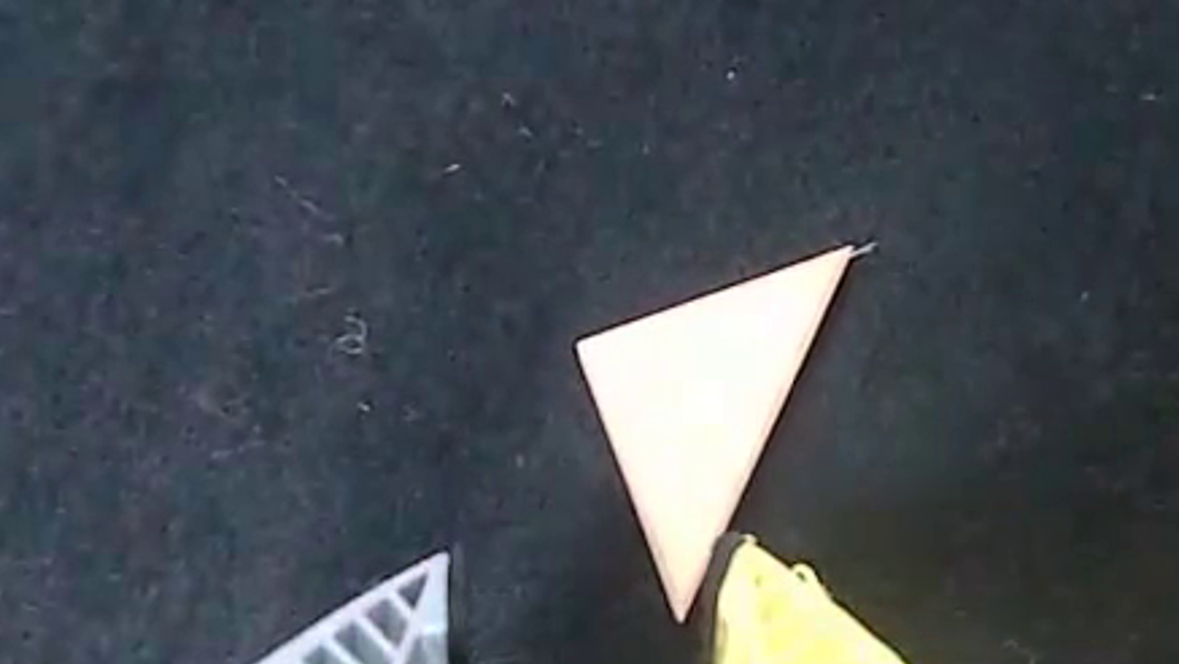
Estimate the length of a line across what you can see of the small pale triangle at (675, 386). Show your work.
True span ≈ 2.6 cm
Endpoints: (580, 340), (770, 432)
Apparent span = √((770 - 580)² + (432 - 340)²) = 211 px
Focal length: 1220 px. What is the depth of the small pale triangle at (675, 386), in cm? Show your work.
Depth = focal length · true span / apparent span = 1220 · 2.6 / 211 = 15.0 cm
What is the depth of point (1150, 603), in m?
0.153
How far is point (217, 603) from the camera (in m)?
0.153
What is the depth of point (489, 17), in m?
0.157
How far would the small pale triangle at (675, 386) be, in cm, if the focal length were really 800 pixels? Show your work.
Depth = focal length · true span / apparent span = 800 · 2.6 / 211 = 9.9 cm
